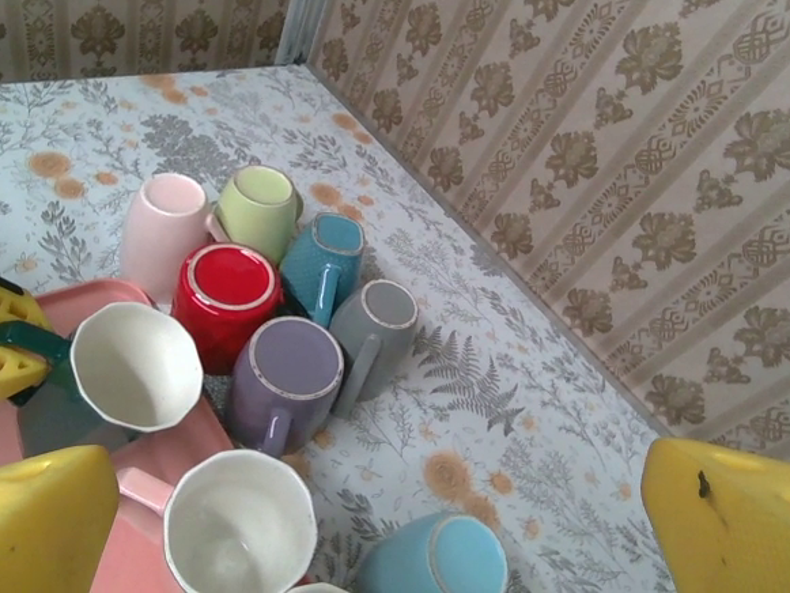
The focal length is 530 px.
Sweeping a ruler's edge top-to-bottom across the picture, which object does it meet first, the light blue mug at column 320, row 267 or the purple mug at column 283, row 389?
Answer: the light blue mug
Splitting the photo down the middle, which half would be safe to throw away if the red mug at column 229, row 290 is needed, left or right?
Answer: right
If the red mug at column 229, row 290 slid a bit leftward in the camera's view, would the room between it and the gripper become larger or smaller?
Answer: larger
